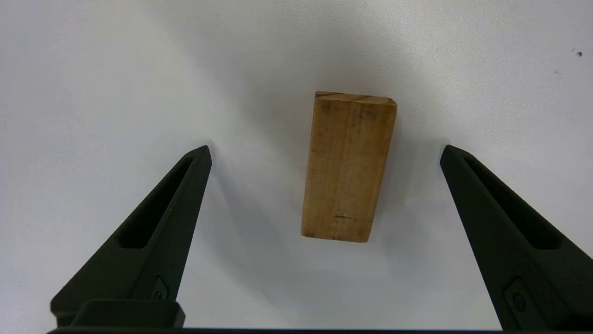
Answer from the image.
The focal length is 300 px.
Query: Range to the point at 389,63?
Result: 115 mm.
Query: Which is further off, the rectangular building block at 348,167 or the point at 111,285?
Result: The rectangular building block at 348,167.
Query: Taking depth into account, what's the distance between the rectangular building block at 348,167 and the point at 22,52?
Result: 134 mm.
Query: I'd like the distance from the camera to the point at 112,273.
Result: 70 mm.
